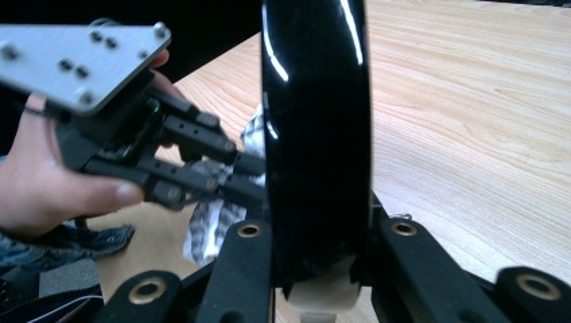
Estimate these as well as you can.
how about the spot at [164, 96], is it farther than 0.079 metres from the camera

yes

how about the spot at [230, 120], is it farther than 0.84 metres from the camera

no

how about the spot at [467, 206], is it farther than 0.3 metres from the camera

no

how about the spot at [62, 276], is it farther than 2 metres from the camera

no

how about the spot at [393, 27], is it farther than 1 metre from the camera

no

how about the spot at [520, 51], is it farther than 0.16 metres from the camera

yes

